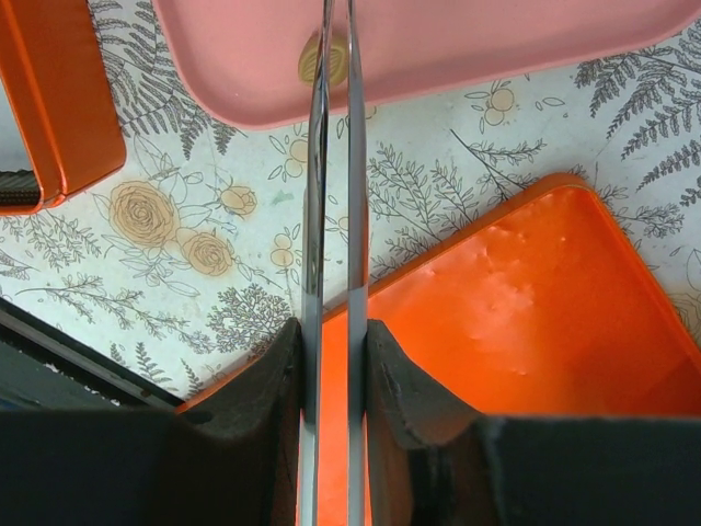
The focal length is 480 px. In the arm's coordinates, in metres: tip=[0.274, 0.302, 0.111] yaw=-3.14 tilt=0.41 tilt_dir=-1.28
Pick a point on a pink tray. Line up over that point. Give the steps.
Pink tray: pixel (439, 46)
Where the gripper would land: (364, 208)
Offset right in the picture ≈ 0.031 m
Offset up in the picture ≈ 0.075 m
Picture right, in the arm's axes = (cos(yaw), sin(yaw)) = (cos(-3.14), sin(-3.14)) = (-1.000, -0.002)
Picture up, in the arm's axes = (-sin(yaw), cos(yaw)) = (0.002, -1.000)
Move = offset right × picture right + offset up × picture up = 0.031 × (-1.000, -0.002) + 0.075 × (0.002, -1.000) = (-0.031, -0.075) m
Target = tip + move = (0.274, 0.302) + (-0.031, -0.075) = (0.243, 0.227) m
Length of the move = √((-0.031)² + (-0.075)²) = 0.081 m
Already lined up (within 0.02 m)? 0.081 ≥ 0.02, so no
